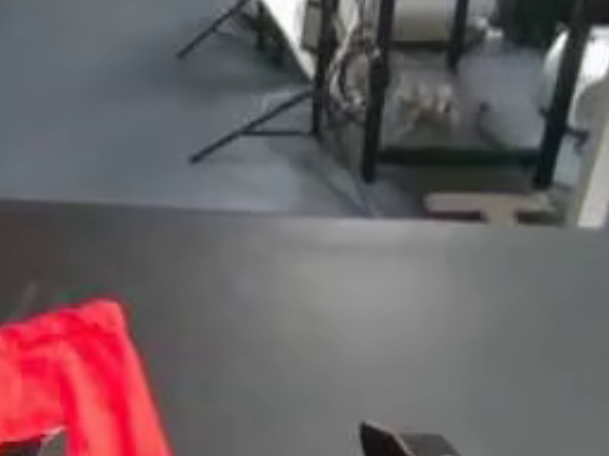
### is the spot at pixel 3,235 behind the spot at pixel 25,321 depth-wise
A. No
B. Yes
B

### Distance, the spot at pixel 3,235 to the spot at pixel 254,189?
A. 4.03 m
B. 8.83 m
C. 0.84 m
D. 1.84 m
D

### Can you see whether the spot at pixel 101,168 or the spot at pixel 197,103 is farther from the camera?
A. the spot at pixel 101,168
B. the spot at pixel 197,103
B

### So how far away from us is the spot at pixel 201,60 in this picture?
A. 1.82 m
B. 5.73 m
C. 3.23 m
C

